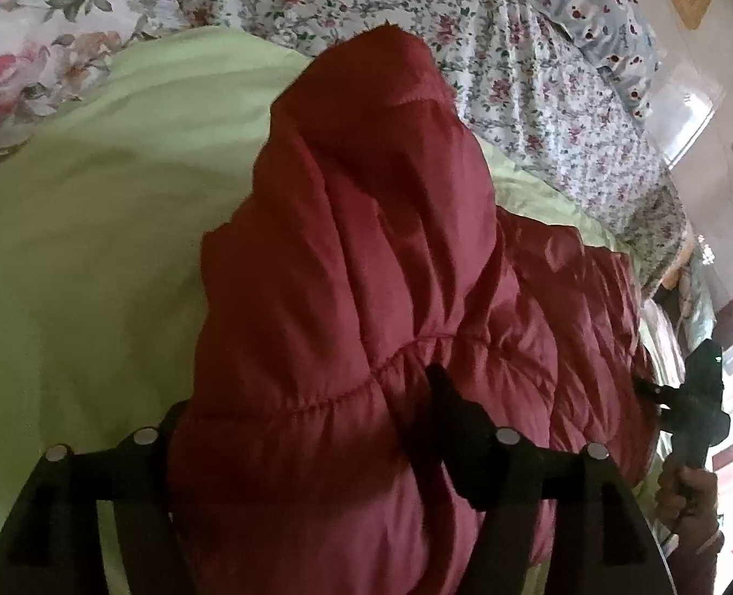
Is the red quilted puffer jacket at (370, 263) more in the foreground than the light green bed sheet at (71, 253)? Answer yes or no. Yes
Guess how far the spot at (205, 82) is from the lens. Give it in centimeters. 28.3 cm
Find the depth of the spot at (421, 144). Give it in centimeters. 9.6 cm
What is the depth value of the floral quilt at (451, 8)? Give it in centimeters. 33.5 cm
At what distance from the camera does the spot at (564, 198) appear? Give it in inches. 25.6 in
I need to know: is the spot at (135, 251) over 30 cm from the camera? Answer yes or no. No
